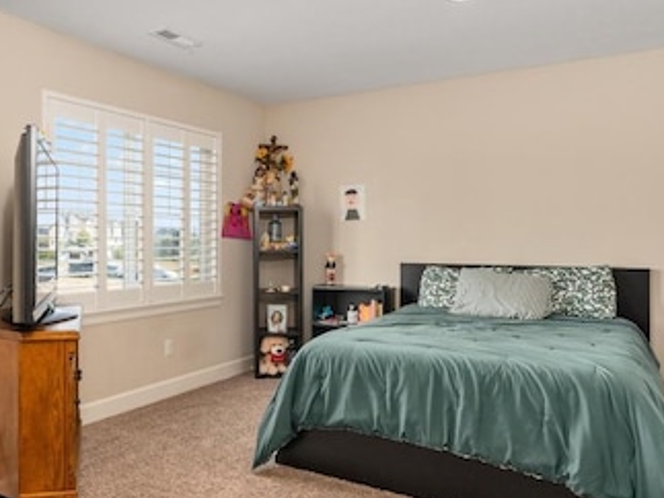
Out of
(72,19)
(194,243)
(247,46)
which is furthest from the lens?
(194,243)

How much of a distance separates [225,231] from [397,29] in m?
2.20

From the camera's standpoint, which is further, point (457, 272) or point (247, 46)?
point (457, 272)

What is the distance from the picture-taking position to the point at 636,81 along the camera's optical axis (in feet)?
15.1

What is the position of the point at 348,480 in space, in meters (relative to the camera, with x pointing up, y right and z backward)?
(-1.15, 0.06, -3.12)

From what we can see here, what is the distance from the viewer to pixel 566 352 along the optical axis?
9.94 feet

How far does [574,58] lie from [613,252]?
1.39 metres

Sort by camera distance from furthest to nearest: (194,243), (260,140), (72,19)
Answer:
(260,140), (194,243), (72,19)

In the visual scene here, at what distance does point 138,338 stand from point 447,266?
8.11 ft

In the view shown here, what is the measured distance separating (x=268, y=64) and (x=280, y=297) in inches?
82.7

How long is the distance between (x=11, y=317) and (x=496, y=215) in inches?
143

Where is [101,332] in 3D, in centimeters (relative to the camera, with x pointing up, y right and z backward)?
(-56, -155, -394)

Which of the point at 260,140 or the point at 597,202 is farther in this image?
the point at 260,140

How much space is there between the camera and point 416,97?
5258mm

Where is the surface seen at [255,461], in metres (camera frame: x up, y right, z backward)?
(-1.09, -0.40, -3.15)

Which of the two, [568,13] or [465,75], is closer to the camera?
[568,13]

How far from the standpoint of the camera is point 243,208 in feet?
17.6

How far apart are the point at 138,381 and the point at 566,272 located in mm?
3146

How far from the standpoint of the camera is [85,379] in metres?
3.83

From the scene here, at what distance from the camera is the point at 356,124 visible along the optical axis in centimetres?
547

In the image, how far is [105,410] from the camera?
394cm

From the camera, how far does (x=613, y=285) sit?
457 cm

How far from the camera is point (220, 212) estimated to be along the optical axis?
515 centimetres
